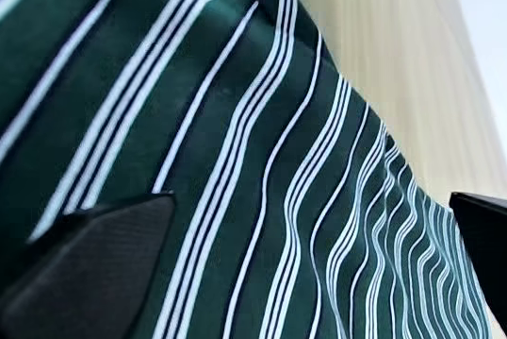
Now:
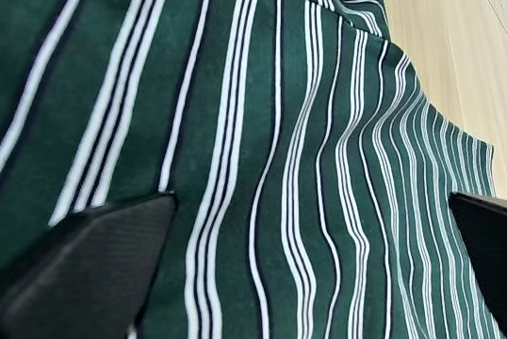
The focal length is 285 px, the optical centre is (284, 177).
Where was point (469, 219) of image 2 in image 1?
on the gripper
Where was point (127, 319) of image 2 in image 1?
on the gripper
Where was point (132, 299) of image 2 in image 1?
on the gripper
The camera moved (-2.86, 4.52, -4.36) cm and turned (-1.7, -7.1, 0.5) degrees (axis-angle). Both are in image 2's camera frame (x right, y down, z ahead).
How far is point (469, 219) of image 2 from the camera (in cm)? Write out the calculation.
In image 1: it moves with the camera, so can't triangulate
Estimated depth ≈ 8.1 cm
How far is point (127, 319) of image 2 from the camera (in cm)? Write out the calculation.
In image 1: it moves with the camera, so can't triangulate
Estimated depth ≈ 6.6 cm
